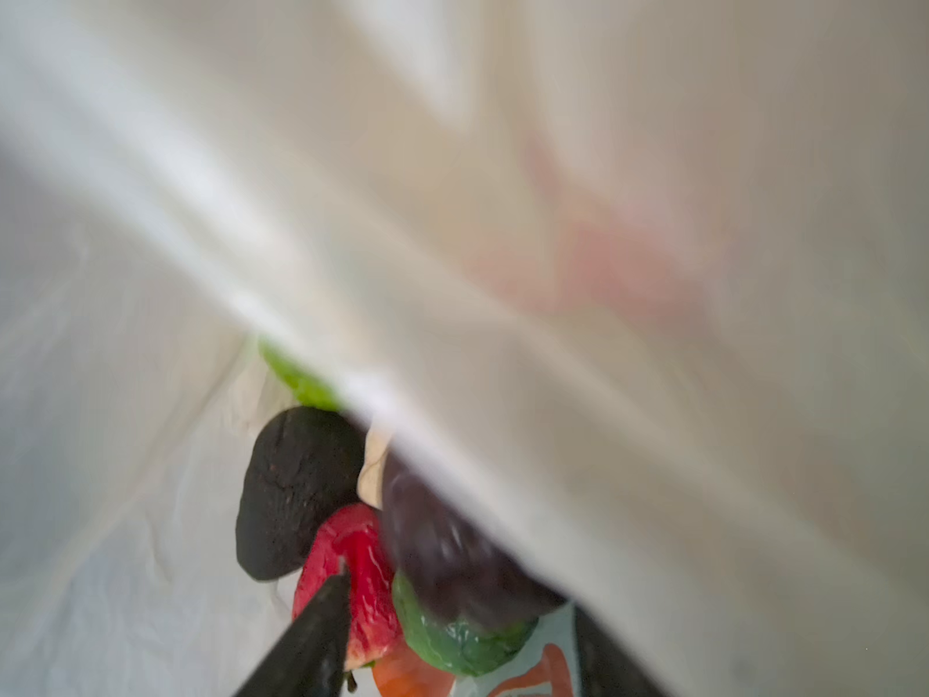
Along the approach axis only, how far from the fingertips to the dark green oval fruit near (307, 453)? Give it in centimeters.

The dark green oval fruit near (307, 453) is 9.1 cm ahead.

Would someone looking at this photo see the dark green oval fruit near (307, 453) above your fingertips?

Yes.

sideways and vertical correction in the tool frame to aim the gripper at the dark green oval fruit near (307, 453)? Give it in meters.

The in-plane displacement from the gripper axis to the dark green oval fruit near (307, 453) amounts to 0.080 m to the left and 0.037 m down.

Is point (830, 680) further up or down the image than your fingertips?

Point (830, 680) is further down in the image.

